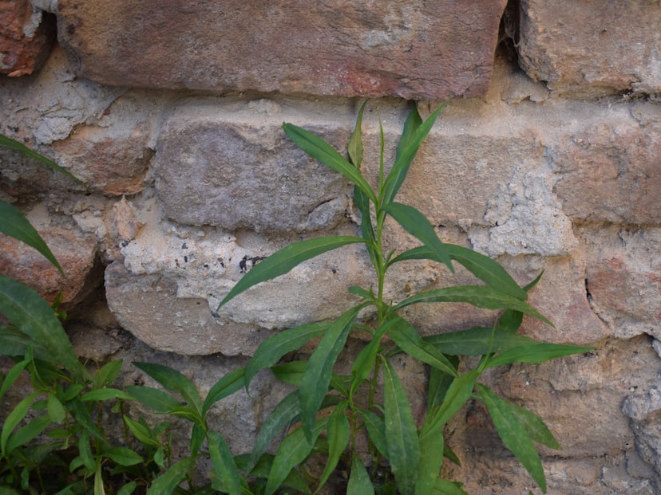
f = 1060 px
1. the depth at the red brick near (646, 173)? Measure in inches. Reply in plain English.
In this image, the depth of the red brick near (646, 173) is roughly 26.1in.
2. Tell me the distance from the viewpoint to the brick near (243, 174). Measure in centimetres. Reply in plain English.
The brick near (243, 174) appears at a camera distance of 66.8cm.
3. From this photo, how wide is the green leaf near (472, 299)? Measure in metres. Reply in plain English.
A grasp on the green leaf near (472, 299) requires a jaw opening of about 0.012m.
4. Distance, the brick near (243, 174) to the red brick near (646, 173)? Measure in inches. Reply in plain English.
The distance from the brick near (243, 174) to the red brick near (646, 173) is 10.0in.
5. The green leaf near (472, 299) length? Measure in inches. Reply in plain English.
From one end to the other, the green leaf near (472, 299) is roughly 3.6in.
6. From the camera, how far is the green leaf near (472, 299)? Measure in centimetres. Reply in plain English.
The estimated depth of the green leaf near (472, 299) from the camera is 64.8cm.
